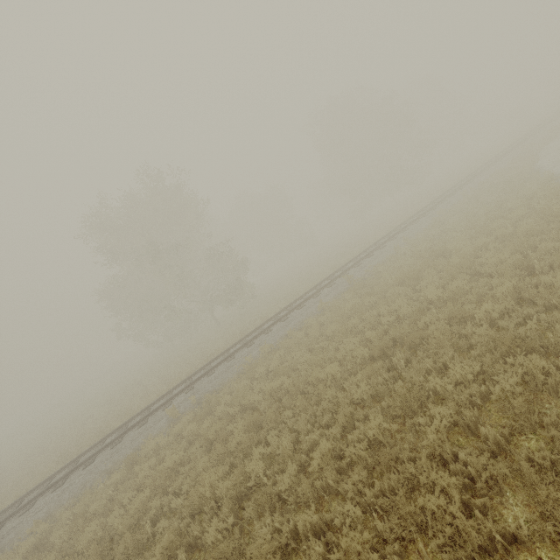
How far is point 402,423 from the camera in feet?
18.9

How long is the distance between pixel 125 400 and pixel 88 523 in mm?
14812

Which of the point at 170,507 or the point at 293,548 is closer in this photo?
the point at 293,548

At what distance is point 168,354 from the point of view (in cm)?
3142

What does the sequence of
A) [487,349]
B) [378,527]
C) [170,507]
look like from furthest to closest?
[170,507] > [487,349] > [378,527]

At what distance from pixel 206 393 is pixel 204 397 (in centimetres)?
24

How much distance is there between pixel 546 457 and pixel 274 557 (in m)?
4.14

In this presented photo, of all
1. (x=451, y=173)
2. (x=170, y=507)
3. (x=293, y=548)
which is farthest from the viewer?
(x=451, y=173)

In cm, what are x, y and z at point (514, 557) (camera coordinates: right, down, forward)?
(266, 315, 317)

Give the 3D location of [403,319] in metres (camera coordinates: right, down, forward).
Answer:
(4.14, 1.33, 9.36)

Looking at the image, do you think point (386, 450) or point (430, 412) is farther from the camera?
point (430, 412)

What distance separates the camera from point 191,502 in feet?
22.0

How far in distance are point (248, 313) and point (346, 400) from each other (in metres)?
21.7

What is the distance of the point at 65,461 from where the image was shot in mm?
16312

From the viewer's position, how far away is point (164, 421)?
12297 millimetres

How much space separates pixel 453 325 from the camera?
291 inches

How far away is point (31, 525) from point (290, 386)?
1108 cm

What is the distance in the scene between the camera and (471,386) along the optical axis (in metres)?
5.17

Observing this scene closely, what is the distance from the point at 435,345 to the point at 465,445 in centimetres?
250

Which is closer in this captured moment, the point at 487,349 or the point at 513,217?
the point at 487,349

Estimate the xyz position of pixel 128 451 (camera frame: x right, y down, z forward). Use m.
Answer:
(-6.26, 7.09, 11.55)

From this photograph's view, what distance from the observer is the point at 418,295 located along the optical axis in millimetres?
10297
